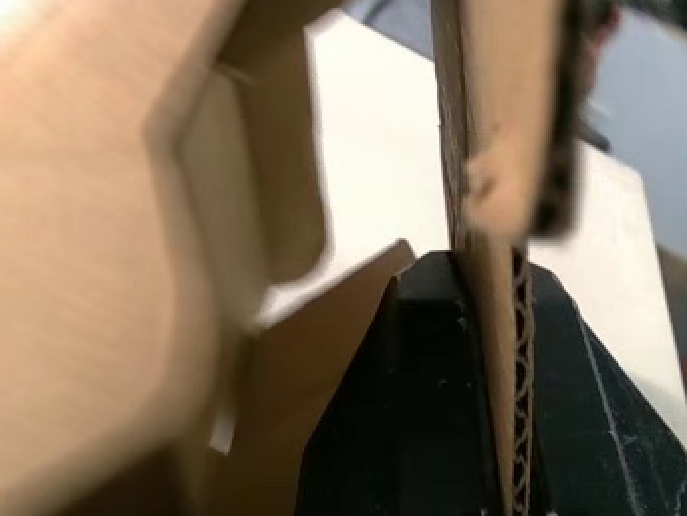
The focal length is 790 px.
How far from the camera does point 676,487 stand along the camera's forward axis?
0.062 m

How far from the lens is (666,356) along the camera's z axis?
0.494m

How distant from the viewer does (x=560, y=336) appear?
0.073 m

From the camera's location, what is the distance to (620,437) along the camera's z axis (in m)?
0.064

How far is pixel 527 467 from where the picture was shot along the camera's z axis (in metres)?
0.061

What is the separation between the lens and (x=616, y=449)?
62mm

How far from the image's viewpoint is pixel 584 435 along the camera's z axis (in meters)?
0.063

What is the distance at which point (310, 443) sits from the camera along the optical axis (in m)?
0.066

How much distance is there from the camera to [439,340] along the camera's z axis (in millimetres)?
72
